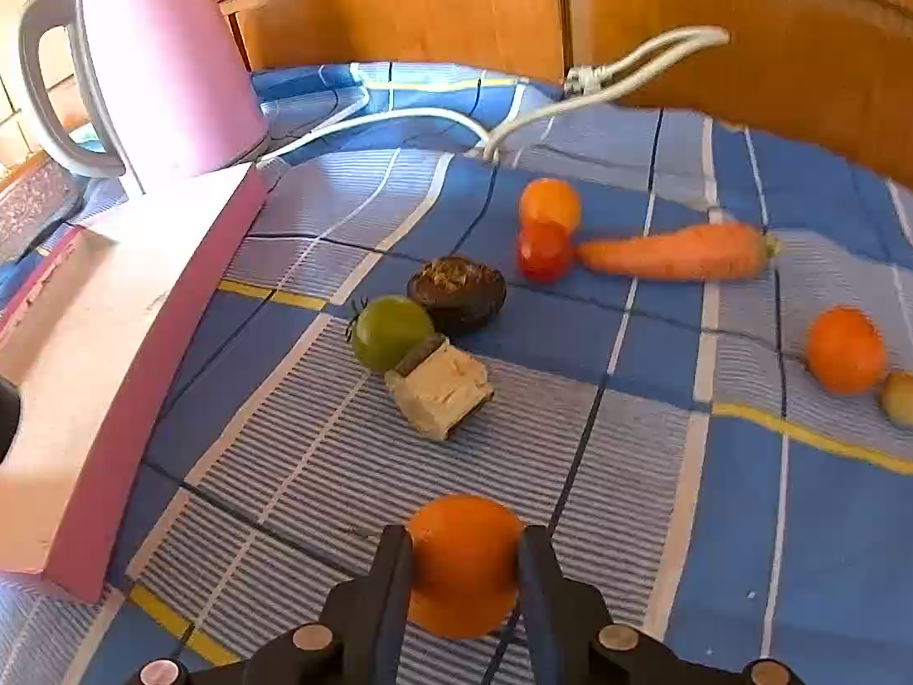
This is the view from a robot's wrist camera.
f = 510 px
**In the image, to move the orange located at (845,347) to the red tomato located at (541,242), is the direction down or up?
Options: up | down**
up

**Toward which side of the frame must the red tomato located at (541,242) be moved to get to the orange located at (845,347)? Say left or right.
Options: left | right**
right

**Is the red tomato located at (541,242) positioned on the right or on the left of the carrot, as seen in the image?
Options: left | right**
left

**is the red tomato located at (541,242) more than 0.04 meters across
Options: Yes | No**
No

